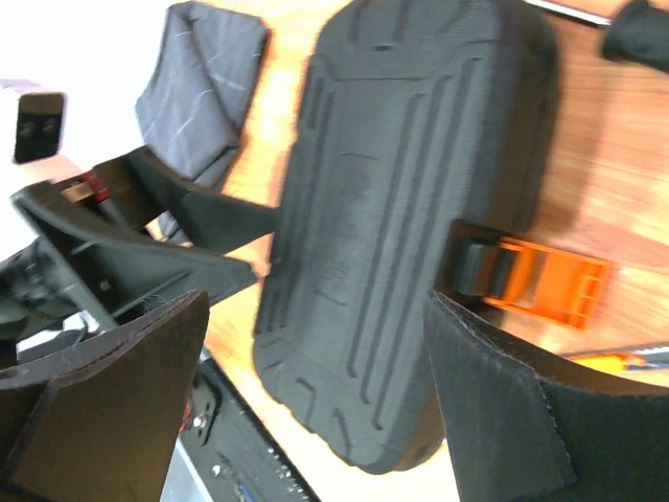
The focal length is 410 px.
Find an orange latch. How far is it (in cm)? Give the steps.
Position in the image: (566, 295)
Edge pixels: (538, 318), (556, 249)
Span in the image = √((556 - 538)² + (318 - 249)²) = 71 px
Actual span ≈ 3.5 cm
Depth = focal length · actual span / span in the image = 410 · 3.5 / 71 = 20.2 cm
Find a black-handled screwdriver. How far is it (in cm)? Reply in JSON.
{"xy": [638, 31], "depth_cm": 16.9}
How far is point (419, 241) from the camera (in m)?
0.186
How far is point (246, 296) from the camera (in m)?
0.399
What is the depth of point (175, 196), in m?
0.302
